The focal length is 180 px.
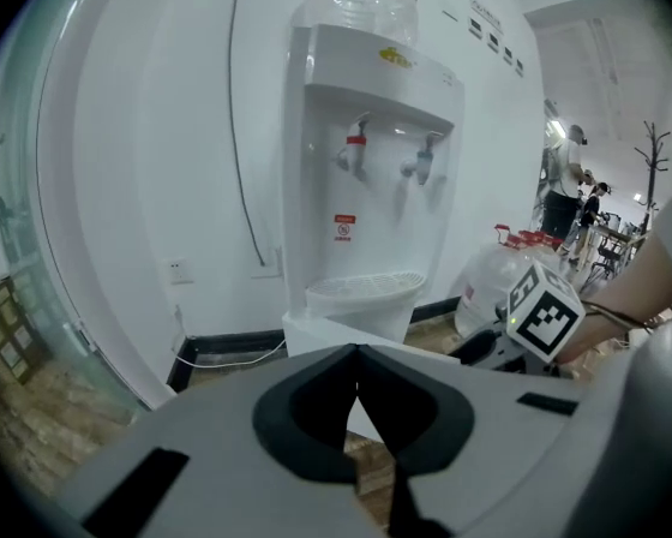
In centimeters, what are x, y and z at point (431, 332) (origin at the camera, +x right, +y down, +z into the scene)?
(47.7, 32.5, 82.3)

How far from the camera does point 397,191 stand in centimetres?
27.9

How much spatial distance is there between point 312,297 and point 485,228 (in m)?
0.909

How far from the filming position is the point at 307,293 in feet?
0.960

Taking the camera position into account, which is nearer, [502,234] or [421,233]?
[421,233]

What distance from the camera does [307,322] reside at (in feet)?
1.062

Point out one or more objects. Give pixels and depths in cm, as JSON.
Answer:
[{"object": "dispenser", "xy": [371, 190], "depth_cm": 27.0}]

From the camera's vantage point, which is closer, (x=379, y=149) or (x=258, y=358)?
(x=379, y=149)

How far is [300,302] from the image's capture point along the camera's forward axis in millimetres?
298

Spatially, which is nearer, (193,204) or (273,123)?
(273,123)

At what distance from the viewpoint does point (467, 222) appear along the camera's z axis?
26.23 inches

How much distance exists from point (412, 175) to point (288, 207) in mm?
213

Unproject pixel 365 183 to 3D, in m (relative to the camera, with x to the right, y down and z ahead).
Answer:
(0.045, -0.135, 0.262)

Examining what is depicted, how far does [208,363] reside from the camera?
1.964 feet

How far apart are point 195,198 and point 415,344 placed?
3.260 feet

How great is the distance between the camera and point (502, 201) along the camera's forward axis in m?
0.673

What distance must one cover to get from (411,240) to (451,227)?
0.486 metres

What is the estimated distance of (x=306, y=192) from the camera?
233 millimetres
